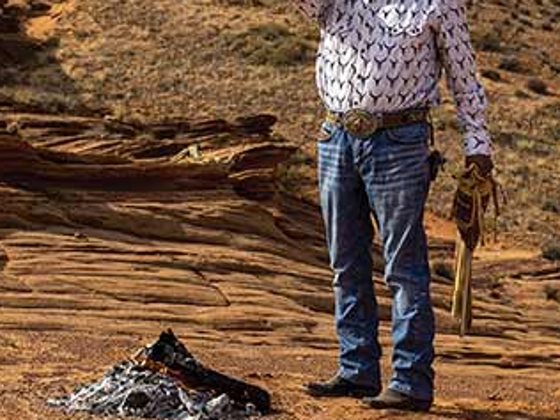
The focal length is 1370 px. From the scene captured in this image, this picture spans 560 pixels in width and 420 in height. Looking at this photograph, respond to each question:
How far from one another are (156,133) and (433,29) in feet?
31.8

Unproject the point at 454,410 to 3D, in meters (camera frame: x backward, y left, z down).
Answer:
(-6.76, -0.84, 0.97)

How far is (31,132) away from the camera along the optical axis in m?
15.1

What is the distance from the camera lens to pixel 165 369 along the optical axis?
21.7 feet

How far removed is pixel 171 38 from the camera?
30698 mm

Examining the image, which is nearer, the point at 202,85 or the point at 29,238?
the point at 29,238

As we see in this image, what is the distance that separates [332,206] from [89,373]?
6.09 ft

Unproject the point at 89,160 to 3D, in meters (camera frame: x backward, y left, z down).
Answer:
(-13.45, 1.88, -0.49)

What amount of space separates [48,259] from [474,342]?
11.2 feet

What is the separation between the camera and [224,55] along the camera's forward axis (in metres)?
29.2

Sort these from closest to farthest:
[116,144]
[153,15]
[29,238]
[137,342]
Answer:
[137,342], [29,238], [116,144], [153,15]

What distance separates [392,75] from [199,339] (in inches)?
138

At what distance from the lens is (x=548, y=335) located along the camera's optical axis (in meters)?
12.0

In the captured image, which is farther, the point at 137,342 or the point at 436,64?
the point at 137,342

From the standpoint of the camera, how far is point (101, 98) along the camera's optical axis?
26.5m

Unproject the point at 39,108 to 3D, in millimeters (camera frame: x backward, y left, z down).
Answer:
(-17097, 3017, -1276)

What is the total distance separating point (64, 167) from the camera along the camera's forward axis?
1305cm

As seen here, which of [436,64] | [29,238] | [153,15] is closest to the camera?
[436,64]

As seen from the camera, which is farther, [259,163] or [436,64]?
[259,163]

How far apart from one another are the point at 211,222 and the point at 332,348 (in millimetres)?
3884

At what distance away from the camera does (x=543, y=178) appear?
78.5 feet

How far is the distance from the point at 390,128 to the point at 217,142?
9762mm

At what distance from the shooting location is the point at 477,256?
60.1ft
